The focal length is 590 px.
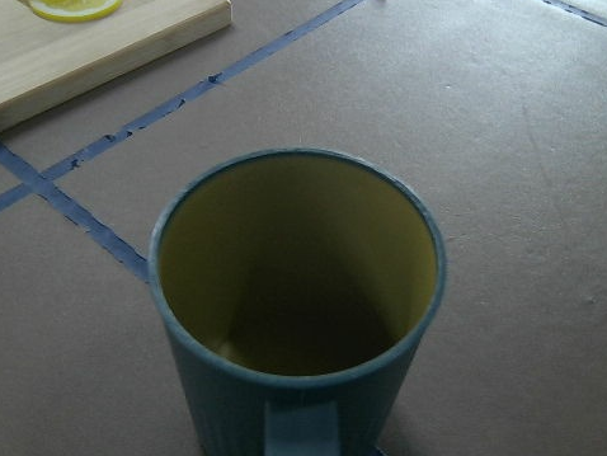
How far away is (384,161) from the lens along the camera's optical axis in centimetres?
33.3

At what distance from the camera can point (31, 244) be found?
0.922ft

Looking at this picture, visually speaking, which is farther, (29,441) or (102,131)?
(102,131)

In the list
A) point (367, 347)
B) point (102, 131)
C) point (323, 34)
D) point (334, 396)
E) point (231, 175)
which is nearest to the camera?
point (334, 396)

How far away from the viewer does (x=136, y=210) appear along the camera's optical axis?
299 mm

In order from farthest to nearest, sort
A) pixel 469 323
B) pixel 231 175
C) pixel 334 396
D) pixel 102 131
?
pixel 102 131, pixel 469 323, pixel 231 175, pixel 334 396

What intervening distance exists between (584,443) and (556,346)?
1.74 inches

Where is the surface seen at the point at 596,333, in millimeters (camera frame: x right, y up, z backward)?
(132, -47, -262)

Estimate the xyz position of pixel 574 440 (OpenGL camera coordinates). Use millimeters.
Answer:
(106, -83, -228)

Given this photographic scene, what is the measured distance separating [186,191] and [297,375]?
9.7 centimetres

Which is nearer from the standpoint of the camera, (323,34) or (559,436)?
(559,436)

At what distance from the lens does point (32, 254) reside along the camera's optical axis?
0.277 meters

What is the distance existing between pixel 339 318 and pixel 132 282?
3.85 inches

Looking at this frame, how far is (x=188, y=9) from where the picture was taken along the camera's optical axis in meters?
0.403

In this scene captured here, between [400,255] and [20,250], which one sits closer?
[400,255]

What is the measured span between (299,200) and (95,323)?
11.3cm

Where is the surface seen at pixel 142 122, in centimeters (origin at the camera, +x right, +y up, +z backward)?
(-9.3, 6.1, -34.5)

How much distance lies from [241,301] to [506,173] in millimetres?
180

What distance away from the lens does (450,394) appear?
0.783ft

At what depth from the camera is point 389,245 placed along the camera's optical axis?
7.78 inches

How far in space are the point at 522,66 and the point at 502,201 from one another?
0.462 ft

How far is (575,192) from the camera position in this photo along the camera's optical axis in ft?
1.061

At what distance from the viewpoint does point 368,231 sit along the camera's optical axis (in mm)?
202
